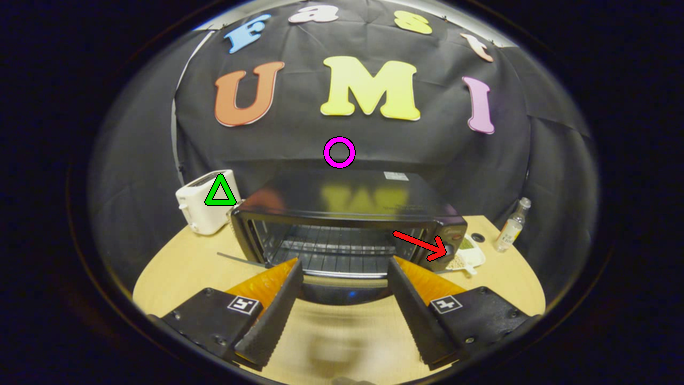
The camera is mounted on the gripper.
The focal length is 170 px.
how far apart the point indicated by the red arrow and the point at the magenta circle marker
The distance is about 19.3 in.

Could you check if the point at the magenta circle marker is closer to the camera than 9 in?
no

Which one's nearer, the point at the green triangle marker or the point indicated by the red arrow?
It's the point indicated by the red arrow.

